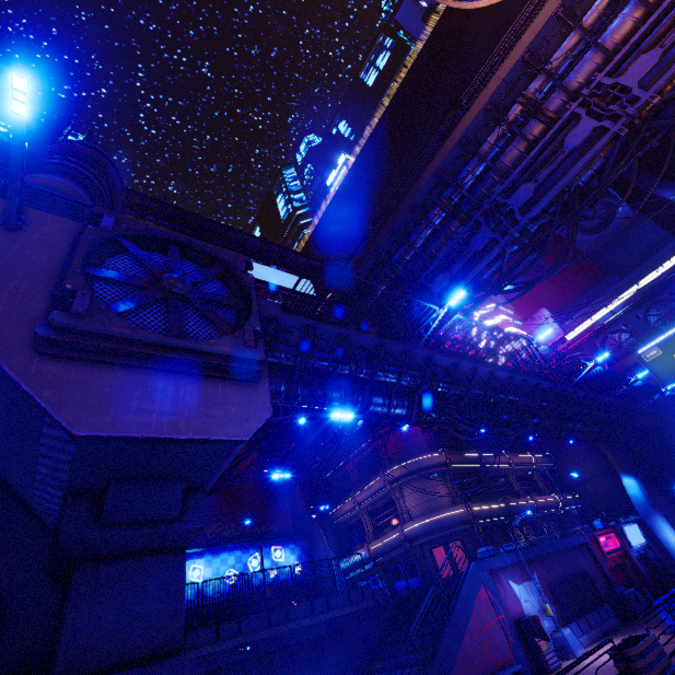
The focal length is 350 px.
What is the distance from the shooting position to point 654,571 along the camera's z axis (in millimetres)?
28843

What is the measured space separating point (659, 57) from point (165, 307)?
17222 mm

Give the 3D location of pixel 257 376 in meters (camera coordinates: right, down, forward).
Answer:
(-1.98, 0.98, 8.69)

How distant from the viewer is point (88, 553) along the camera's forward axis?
733 centimetres

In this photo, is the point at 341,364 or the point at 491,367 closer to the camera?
the point at 341,364

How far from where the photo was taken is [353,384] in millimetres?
15122

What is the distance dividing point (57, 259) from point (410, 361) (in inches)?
524

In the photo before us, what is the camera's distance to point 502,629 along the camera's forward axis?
16.5 meters

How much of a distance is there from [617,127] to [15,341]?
59.4 ft

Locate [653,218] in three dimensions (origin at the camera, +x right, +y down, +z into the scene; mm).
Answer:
(47513, -17910, 52281)

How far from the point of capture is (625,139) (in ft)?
41.3

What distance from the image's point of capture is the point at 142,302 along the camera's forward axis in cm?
767

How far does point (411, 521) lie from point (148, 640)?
82.4 ft

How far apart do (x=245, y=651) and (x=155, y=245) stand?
59.2ft

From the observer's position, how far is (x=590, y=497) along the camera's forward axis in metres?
38.4

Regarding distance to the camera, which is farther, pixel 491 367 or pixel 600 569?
pixel 600 569

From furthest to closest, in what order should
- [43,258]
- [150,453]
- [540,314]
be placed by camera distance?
[540,314], [43,258], [150,453]

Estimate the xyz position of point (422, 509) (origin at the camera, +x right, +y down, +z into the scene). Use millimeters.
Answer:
(7062, 14236, 29077)

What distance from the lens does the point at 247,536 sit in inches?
1029

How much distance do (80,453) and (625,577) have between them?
36.2 metres

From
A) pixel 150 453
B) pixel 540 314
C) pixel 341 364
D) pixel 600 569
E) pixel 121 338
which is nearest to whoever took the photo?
pixel 121 338

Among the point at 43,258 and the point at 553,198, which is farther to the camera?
the point at 553,198

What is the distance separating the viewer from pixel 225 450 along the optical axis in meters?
7.94
